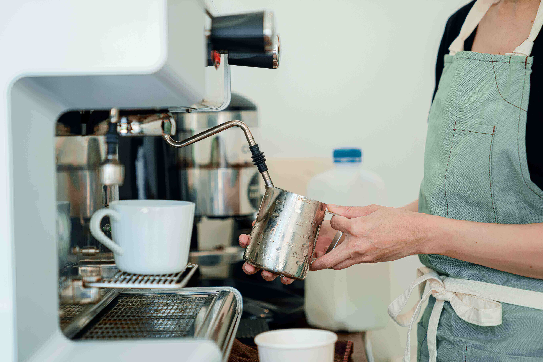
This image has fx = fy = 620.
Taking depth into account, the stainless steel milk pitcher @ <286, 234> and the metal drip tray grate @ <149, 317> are 192 millimetres apart.
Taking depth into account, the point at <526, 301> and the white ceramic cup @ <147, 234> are 522 millimetres apart.
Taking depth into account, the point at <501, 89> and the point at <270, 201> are 383 millimetres apart.
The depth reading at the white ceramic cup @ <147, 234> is 663 millimetres.
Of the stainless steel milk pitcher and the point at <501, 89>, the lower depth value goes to the stainless steel milk pitcher.
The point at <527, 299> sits 839 millimetres from the camera.
